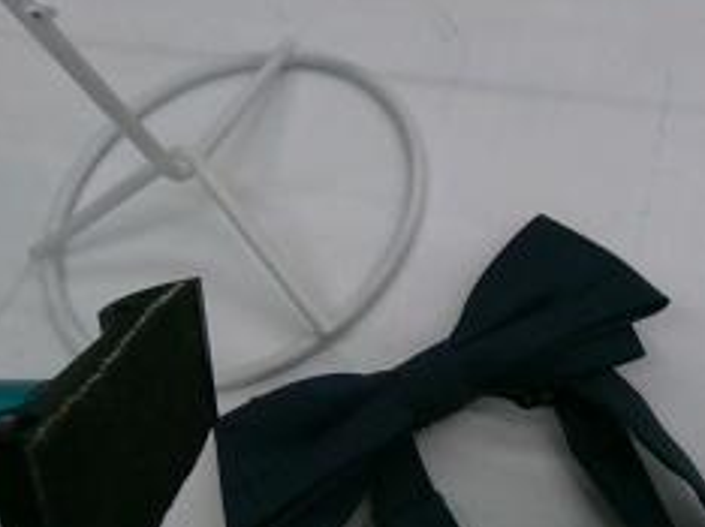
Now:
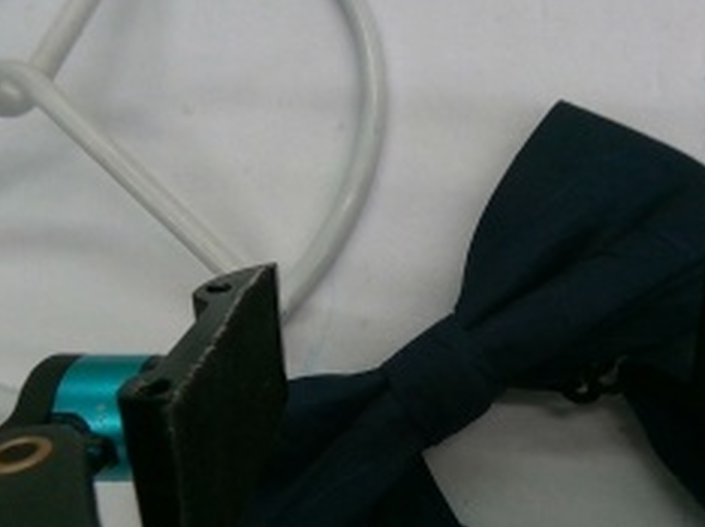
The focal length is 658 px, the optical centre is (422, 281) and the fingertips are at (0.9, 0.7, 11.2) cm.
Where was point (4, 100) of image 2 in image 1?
[178, 169]
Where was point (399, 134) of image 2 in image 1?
[430, 224]
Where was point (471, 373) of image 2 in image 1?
[454, 378]
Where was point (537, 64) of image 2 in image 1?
[531, 189]
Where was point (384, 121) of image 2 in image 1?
[420, 215]
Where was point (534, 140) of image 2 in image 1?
[518, 237]
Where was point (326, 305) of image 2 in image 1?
[364, 330]
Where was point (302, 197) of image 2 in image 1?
[358, 258]
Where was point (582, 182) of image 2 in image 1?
[544, 265]
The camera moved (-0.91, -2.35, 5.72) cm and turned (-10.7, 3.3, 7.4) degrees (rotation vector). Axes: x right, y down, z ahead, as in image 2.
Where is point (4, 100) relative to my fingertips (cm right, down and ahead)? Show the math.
Match in image 1: (178, 169)
Lens distortion: small
Corrected for the turn = (178, 169) rotated by (10.7, -3.3, -7.4) degrees = (99, 71)
Shift in x = 99 - 4 = 95 px
Pixels from centre = 99 - 422 = -323 px
Depth = (focal length × move right - pixels from centre × move ahead) / shift = (658 × (-0.91) - (-323) × 5.72) / 95 = (-598.78 - (-1847.56)) / 95 = 1248.78 / 95 = 13.1 cm
Right of the camera = (x - centre x) × depth / focal length = (4 - 422) × 13.1 / 658 = -8.3 cm
Down from the camera = (y - centre y) × depth / focal length = (100 - 281) × 13.1 / 658 = -3.6 cm
Offset = (right, down, depth) - fingertips = (-8.3, -3.6, 13.1) - (0.9, 0.7, 11.2) = (-9.2, -4.3, 1.9) cm
Would closing now pinch that exact spot? no
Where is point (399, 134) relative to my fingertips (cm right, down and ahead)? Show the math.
Match in image 1: (430, 224)
Lens distortion: small
Corrected for the turn = (430, 224) rotated by (10.7, -3.3, -7.4) degrees = (376, 99)
Shift in y = 99 - 134 = -35 px
Pixels from centre = 99 - 281 = -182 px
Depth = (focal length × move down - pixels from centre × move ahead) / shift = (658 × (-2.35) - (-182) × 5.72) / (-35) = (-1546.3 - (-1041.04)) / (-35) = -505.26 / (-35) = 14.4 cm
Right of the camera = (x - centre x) × depth / focal length = (399 - 422) × 14.4 / 658 = -0.5 cm
Down from the camera = (y - centre y) × depth / focal length = (134 - 281) × 14.4 / 658 = -3.2 cm
Offset = (right, down, depth) - fingertips = (-0.5, -3.2, 14.4) - (0.9, 0.7, 11.2) = (-1.4, -3.9, 3.2) cm
Would closing now pinch that exact spot? no
